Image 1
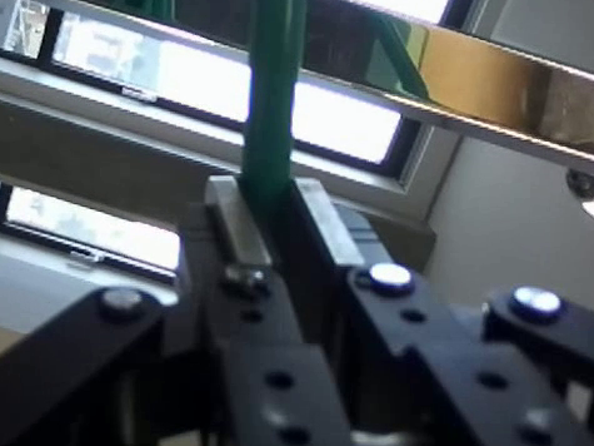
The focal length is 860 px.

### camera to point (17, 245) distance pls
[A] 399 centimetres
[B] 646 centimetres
[A] 399 centimetres

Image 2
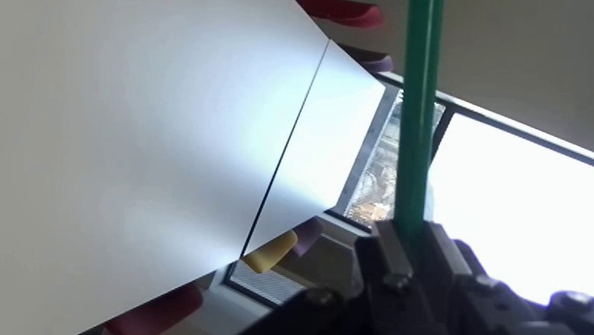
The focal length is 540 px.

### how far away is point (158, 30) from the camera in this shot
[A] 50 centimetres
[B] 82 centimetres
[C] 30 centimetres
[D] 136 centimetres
[B] 82 centimetres

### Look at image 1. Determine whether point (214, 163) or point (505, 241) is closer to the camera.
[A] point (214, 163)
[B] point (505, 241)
[B] point (505, 241)

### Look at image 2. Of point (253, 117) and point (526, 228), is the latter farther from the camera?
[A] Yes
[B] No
[A] Yes

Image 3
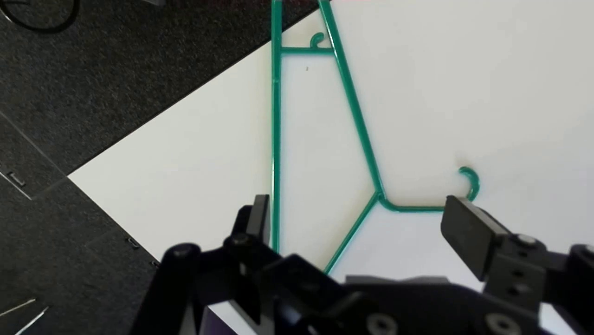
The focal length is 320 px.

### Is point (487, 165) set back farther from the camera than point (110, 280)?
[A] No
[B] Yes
[A] No

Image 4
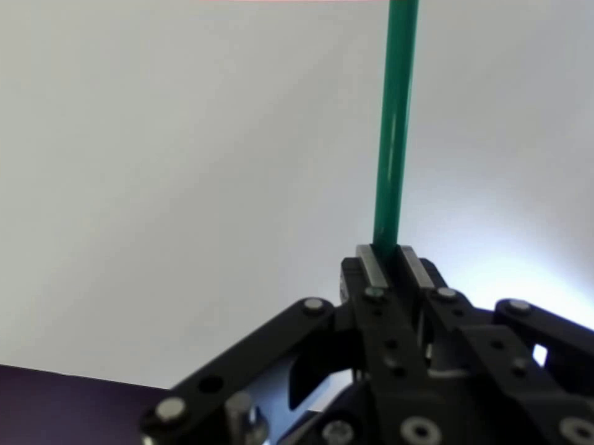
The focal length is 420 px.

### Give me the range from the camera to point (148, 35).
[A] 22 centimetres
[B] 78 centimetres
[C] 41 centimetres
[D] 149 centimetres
[A] 22 centimetres

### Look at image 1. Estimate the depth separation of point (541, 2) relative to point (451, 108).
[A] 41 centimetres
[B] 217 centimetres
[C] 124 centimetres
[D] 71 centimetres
[B] 217 centimetres

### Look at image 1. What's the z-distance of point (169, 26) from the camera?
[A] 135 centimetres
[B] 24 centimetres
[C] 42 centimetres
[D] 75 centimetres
[B] 24 centimetres

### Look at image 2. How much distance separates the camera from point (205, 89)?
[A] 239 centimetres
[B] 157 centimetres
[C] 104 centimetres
[C] 104 centimetres

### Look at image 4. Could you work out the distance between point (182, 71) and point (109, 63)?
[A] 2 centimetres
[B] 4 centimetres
[B] 4 centimetres

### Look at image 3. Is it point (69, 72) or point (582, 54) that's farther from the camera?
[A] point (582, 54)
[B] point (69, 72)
[B] point (69, 72)

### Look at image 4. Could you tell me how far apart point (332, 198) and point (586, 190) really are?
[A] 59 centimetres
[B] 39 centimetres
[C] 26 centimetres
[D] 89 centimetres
[B] 39 centimetres

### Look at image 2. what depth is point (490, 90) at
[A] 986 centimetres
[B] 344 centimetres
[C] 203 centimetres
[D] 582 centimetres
[B] 344 centimetres

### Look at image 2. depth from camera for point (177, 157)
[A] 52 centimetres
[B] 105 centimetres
[B] 105 centimetres

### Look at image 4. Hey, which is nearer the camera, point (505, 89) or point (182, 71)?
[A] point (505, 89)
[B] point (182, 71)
[B] point (182, 71)

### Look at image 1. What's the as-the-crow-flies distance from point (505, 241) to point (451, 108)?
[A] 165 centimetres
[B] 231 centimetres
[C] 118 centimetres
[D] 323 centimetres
[B] 231 centimetres

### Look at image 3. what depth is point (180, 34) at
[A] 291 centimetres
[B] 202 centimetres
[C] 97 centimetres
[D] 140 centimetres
[C] 97 centimetres

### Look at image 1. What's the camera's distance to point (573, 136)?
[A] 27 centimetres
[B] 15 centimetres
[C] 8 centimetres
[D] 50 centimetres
[A] 27 centimetres

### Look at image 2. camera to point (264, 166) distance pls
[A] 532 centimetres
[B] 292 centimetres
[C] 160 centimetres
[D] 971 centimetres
[C] 160 centimetres

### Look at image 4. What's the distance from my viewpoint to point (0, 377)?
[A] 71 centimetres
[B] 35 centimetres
[B] 35 centimetres

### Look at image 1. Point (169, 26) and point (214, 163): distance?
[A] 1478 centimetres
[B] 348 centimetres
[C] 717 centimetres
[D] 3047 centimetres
[B] 348 centimetres

